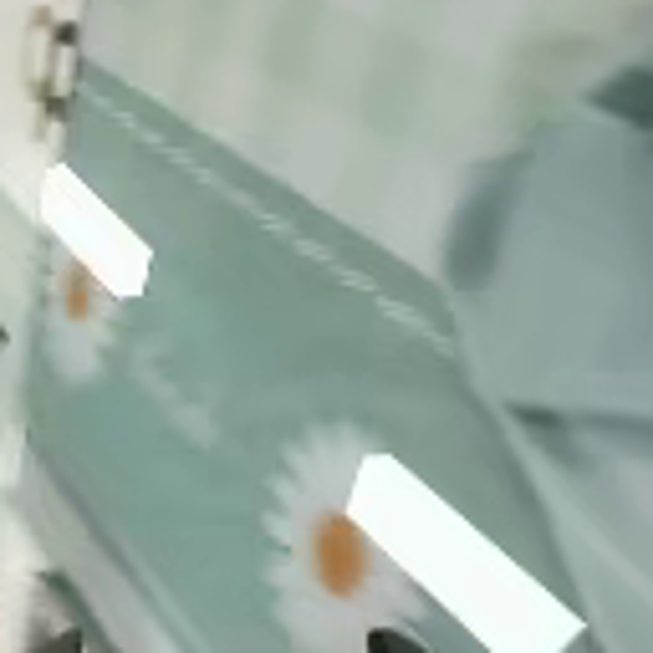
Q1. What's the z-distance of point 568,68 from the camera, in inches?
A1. approximately 15.1 in

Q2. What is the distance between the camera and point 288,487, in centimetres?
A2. approximately 52.8 cm

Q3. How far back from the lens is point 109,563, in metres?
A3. approximately 0.673 m

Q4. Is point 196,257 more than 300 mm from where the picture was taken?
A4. yes

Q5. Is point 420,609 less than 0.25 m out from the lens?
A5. no

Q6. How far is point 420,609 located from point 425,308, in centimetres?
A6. approximately 11.9 cm

